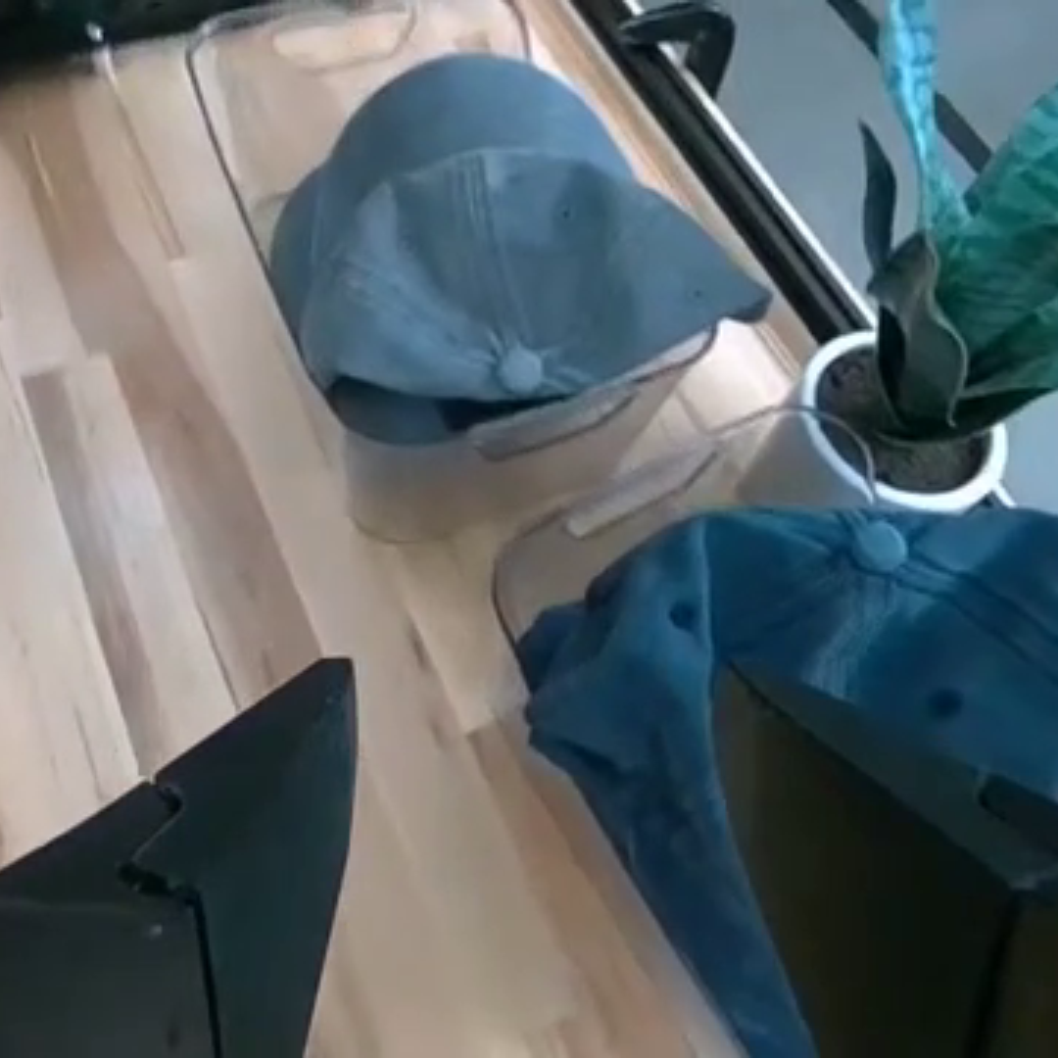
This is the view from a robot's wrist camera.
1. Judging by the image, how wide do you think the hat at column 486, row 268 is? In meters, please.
Close to 0.150 meters.
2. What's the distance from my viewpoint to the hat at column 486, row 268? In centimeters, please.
Somewhere near 38.3 centimeters.
